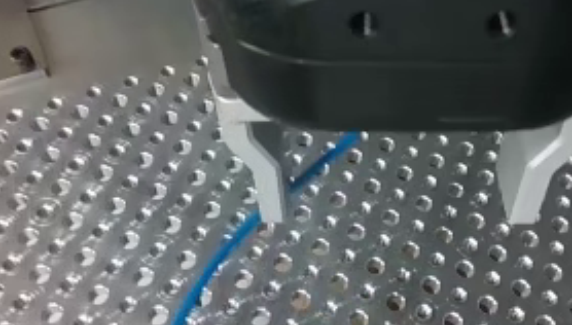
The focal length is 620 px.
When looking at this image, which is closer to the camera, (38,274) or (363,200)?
(38,274)

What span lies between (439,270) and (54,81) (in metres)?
0.23

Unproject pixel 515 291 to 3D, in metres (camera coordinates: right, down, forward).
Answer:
(0.114, 0.064, 0.301)

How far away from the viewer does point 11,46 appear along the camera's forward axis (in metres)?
0.36

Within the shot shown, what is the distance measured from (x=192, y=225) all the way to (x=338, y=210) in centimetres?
7.2

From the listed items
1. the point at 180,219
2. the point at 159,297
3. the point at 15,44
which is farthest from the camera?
the point at 15,44

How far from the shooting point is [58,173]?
32.1 centimetres

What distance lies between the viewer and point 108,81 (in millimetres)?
352

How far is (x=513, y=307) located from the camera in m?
0.29

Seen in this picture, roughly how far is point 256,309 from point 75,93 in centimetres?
15.5

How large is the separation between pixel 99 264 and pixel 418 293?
0.15 m

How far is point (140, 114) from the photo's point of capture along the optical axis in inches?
13.46

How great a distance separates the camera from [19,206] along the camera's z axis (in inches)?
12.22

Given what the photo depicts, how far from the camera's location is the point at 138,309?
28.5 cm

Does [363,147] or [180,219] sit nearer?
[180,219]

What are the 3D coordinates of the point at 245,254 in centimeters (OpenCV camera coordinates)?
(-1.9, 4.4, 30.0)

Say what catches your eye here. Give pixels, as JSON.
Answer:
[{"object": "blue cable", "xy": [210, 264]}]

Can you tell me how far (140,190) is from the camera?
0.32 meters
